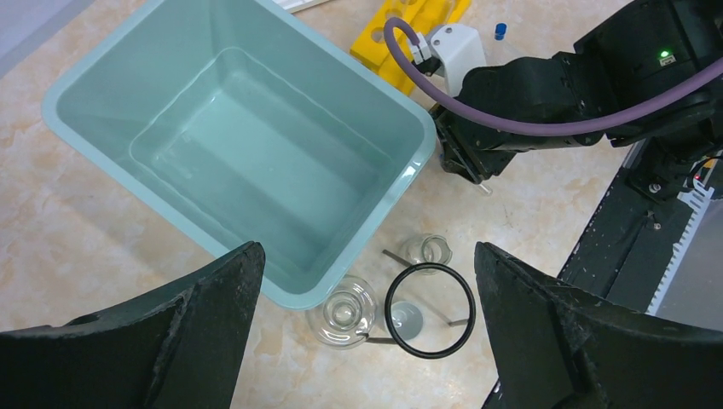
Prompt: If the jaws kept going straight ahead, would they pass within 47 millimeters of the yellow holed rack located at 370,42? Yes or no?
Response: No.

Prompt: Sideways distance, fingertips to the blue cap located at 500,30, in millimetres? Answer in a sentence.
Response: Centering the tool tip on the blue cap located at 500,30 calls for a sideways translation of 161 millimeters right.

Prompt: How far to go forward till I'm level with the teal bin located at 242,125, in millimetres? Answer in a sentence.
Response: The approach-axis offset between the TCP and the teal bin located at 242,125 is 293 millimeters.

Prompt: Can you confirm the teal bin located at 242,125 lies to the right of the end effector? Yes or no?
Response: No.

